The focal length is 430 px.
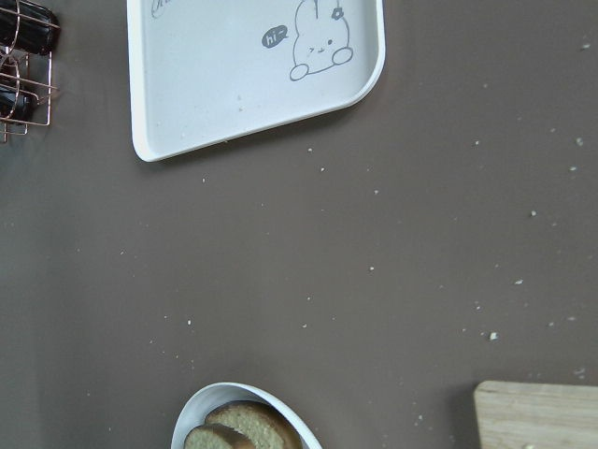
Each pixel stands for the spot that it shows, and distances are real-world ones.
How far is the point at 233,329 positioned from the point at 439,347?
19.6cm

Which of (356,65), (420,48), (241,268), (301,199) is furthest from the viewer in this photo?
(241,268)

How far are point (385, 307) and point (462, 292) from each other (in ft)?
0.18

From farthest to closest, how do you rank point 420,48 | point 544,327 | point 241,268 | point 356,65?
1. point 241,268
2. point 356,65
3. point 420,48
4. point 544,327

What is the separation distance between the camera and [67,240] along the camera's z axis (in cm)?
61.0

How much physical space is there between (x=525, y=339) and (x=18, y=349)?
78.4 cm

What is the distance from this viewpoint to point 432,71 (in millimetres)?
285

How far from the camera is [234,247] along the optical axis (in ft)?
1.32

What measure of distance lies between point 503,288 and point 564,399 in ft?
0.21

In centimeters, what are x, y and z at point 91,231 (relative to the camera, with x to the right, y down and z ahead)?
(-27.5, 1.1, 56.8)

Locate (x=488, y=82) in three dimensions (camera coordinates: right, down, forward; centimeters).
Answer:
(11.5, -8.6, 26.4)

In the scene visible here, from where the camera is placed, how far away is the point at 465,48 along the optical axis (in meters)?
0.27

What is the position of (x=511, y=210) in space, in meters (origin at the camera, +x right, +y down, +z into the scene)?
(0.125, -0.007, 0.256)

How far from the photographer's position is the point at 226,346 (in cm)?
40.9

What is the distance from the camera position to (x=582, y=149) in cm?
23.4

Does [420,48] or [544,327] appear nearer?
[544,327]

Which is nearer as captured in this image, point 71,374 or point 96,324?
point 96,324

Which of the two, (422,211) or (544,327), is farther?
(422,211)

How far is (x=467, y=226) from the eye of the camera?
0.27 m

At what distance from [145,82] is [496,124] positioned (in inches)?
14.95

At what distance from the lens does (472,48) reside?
0.27m

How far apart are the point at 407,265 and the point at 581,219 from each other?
105 mm

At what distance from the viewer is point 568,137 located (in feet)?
0.78
